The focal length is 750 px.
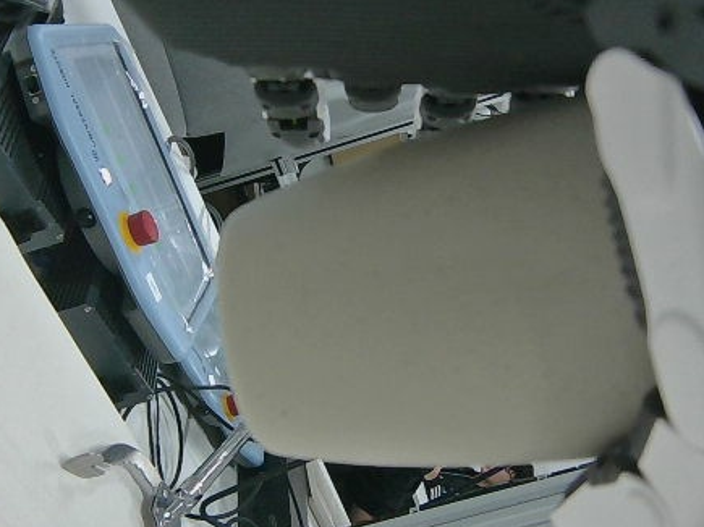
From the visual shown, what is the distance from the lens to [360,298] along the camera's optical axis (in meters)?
0.12

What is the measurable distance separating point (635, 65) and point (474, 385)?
2.07 inches

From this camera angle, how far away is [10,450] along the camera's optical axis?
16.53 inches

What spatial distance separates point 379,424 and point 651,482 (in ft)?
0.14

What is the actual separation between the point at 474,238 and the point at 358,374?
2.8 centimetres

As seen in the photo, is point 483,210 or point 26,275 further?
point 26,275

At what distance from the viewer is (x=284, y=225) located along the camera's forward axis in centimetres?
12.5

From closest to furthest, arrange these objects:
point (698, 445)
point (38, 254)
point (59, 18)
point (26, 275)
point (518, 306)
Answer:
point (698, 445) < point (518, 306) < point (26, 275) < point (38, 254) < point (59, 18)

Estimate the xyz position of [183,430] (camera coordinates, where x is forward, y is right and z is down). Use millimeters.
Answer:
(864, -193, 193)

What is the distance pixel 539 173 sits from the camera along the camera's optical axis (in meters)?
0.11

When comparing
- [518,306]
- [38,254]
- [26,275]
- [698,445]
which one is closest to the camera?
[698,445]

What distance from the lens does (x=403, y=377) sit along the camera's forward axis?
113 millimetres

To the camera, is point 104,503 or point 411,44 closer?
point 411,44

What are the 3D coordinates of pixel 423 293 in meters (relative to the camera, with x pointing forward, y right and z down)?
(0.111, 0.011, 0.004)

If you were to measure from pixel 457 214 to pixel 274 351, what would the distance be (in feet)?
0.12

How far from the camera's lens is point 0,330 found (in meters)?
0.44

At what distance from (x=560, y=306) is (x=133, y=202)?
59.8cm

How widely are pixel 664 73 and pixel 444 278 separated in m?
0.05

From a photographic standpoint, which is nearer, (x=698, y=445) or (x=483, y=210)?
(x=698, y=445)

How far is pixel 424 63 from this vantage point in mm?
92

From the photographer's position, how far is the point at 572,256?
0.10m

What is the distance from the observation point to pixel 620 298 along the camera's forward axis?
101mm

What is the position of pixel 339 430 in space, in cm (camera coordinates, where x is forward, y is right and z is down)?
(12.2, -0.2, 2.7)
